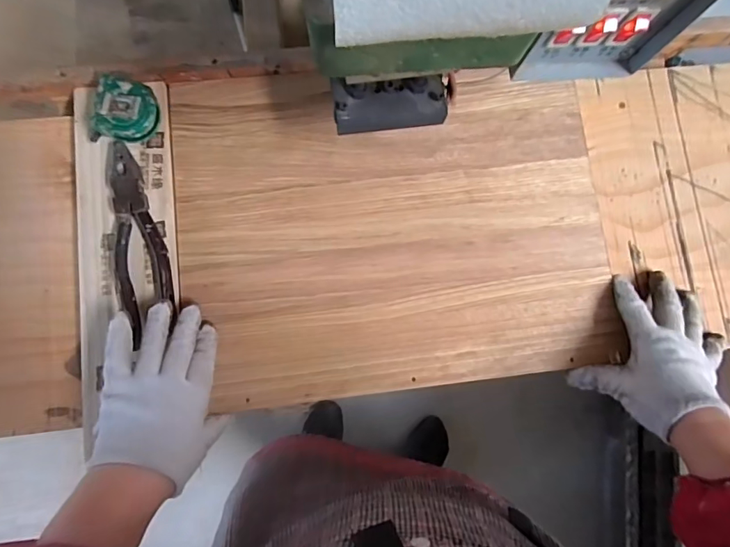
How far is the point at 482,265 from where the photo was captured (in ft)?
1.57

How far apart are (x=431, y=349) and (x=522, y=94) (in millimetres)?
287

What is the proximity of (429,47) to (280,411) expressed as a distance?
1.09m

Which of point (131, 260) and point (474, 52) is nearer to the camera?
point (474, 52)

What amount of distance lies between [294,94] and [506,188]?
24.0cm

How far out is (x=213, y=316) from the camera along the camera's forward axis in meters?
0.45

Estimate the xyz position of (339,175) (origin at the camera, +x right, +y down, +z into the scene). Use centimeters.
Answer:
(-2.7, -10.0, 48.0)

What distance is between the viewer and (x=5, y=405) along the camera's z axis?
0.44 meters

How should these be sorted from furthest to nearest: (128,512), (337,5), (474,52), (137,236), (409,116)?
(137,236) > (409,116) > (128,512) > (474,52) > (337,5)

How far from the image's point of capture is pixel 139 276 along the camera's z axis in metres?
0.45

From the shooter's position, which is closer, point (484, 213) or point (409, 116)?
point (409, 116)

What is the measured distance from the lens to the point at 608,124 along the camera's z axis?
52.2cm

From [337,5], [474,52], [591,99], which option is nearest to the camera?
[337,5]

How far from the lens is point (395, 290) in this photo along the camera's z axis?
47.0 centimetres

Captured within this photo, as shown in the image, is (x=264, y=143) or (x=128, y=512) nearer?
(x=128, y=512)

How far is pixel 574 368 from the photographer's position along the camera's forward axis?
18.45 inches

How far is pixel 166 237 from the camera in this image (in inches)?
18.08

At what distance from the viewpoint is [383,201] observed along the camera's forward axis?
48.1 cm

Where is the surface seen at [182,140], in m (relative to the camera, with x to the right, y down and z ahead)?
(-0.186, -0.136, 0.479)

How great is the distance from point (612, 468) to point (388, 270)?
105.2 cm

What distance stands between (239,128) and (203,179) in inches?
2.53

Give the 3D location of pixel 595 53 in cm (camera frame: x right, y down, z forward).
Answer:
(14.7, -14.1, 30.1)

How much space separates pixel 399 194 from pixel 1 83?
1.315 ft
